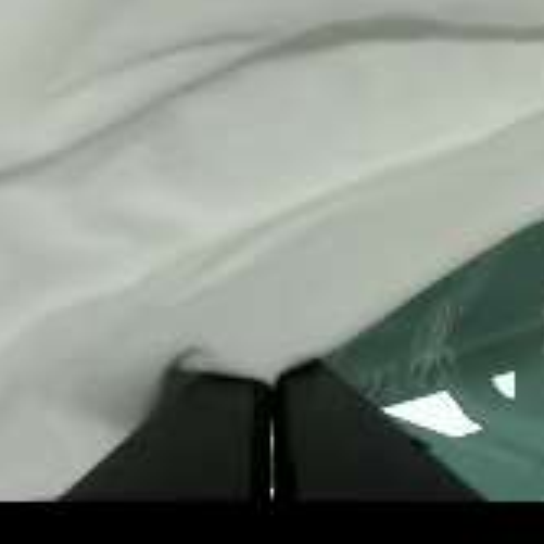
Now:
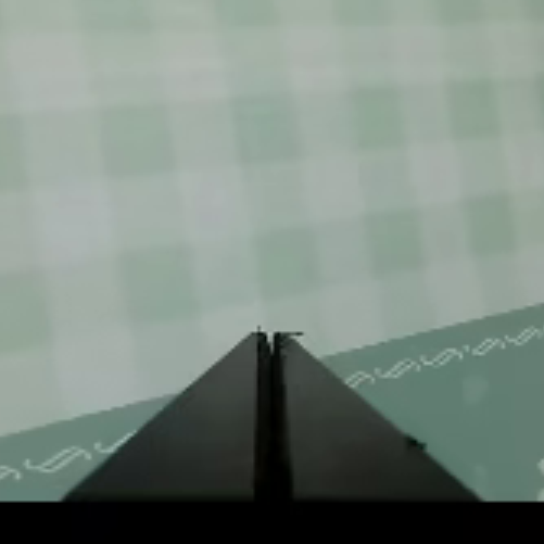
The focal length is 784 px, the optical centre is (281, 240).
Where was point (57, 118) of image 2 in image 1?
out of view
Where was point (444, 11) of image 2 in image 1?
out of view
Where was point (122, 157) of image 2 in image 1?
out of view
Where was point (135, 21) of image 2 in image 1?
out of view
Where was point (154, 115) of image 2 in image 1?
out of view
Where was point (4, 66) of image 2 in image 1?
out of view
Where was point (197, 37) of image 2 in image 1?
out of view
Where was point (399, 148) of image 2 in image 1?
out of view
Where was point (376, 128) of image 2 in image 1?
out of view
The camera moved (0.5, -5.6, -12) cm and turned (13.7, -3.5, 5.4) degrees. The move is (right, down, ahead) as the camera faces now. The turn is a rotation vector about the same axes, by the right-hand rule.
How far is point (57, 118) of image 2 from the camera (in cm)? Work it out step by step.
Match in image 1: out of view, so can't triangulate
Depth ≈ 40.3 cm
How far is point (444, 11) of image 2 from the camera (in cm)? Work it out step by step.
Match in image 1: out of view, so can't triangulate
Depth ≈ 52.1 cm
